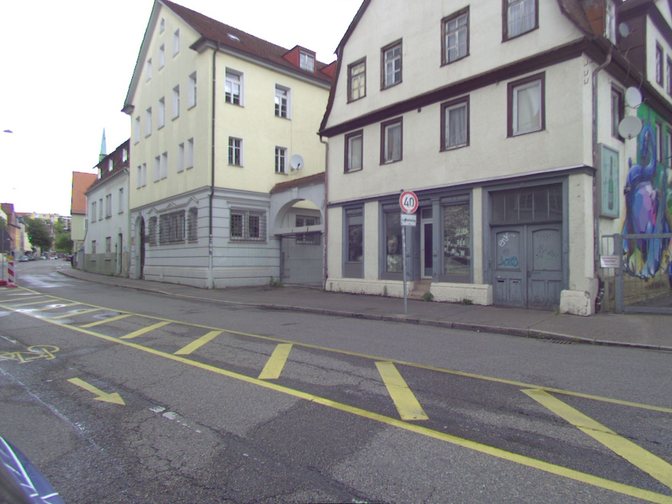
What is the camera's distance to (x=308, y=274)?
22.7 meters

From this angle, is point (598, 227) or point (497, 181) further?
point (497, 181)

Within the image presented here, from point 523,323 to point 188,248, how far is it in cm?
1638

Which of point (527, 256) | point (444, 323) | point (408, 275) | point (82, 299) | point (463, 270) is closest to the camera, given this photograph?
point (444, 323)

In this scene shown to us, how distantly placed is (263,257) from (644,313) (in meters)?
15.6

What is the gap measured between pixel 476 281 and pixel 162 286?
15550 millimetres

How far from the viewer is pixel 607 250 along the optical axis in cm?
1102

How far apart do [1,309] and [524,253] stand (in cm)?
1531

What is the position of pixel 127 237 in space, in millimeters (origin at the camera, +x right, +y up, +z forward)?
(-13993, 942, 28609)

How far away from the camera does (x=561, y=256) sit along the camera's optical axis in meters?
11.0

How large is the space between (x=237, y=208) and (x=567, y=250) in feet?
47.1

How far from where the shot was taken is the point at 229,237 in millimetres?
19825

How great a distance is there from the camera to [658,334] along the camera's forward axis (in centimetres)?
795

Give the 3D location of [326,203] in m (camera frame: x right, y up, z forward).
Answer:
(-0.41, 2.01, 17.87)

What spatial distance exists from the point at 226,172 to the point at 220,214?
1932 mm

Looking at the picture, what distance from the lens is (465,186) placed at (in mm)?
12803

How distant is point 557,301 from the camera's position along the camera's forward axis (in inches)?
434

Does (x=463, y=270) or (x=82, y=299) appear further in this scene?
(x=82, y=299)

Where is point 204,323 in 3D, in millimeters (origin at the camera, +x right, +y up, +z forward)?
(-3022, -1595, 9736)

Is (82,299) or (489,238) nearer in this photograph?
(489,238)

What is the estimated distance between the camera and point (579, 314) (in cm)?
1018

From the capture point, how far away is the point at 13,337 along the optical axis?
316 inches

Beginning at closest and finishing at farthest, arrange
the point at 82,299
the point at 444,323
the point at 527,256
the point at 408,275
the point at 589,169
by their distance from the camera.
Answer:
the point at 444,323 < the point at 589,169 < the point at 527,256 < the point at 408,275 < the point at 82,299
